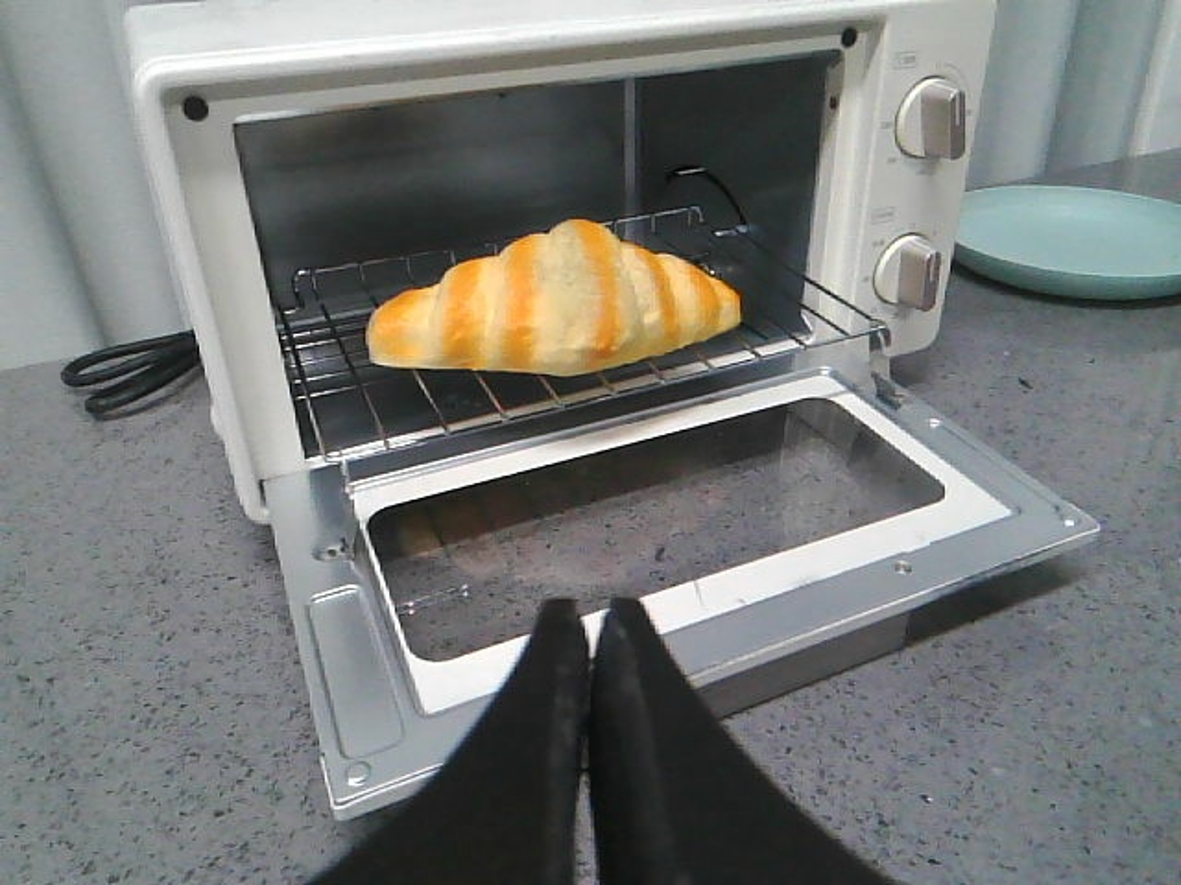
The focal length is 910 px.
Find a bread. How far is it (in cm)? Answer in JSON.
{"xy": [572, 303], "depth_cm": 34.5}
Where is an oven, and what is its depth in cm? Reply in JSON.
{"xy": [748, 480], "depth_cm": 43.2}
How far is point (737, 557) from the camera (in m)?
0.383
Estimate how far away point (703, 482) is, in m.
0.433
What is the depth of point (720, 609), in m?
0.310
